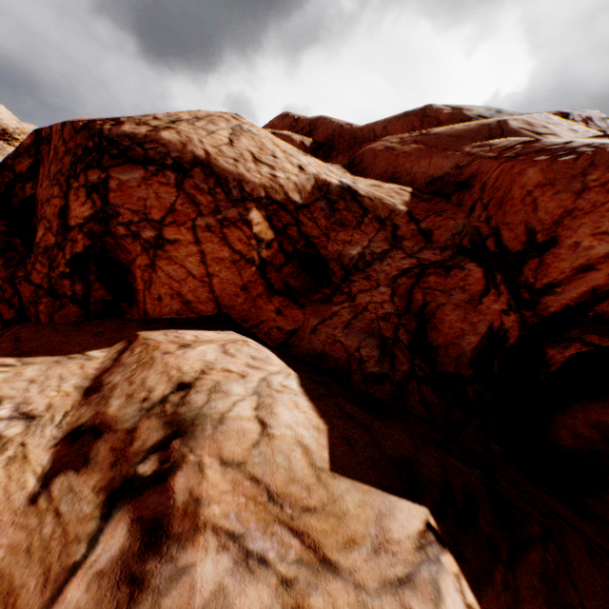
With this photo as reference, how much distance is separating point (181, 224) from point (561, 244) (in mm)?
9334

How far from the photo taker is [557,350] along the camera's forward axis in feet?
24.2

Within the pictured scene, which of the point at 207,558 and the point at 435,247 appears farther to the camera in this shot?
the point at 435,247

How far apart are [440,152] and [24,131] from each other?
72.0 m

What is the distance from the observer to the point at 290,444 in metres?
4.32

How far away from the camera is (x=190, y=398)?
4.76 metres

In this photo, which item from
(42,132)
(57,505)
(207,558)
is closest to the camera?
(207,558)

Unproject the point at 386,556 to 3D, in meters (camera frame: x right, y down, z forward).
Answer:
(0.96, 2.93, 3.54)

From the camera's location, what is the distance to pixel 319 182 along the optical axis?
30.9 feet

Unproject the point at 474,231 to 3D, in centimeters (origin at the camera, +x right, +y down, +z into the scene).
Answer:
(484, -207, 868)

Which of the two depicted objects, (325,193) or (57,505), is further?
(325,193)

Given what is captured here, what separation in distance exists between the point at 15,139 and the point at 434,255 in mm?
72664

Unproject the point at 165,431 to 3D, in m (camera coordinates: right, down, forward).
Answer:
(-1.97, 1.80, 4.31)

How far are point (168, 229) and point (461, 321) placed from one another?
810 cm

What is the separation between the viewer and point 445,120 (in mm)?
16641

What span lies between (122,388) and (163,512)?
8.37 ft

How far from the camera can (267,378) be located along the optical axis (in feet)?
18.0

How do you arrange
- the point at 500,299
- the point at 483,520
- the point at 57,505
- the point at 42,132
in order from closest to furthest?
the point at 57,505 < the point at 483,520 < the point at 500,299 < the point at 42,132

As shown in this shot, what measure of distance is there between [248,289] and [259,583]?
20.9ft

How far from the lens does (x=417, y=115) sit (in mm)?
18109

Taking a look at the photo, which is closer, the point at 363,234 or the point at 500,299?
the point at 500,299

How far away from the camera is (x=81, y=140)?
8.24 m

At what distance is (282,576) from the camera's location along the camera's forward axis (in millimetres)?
3184
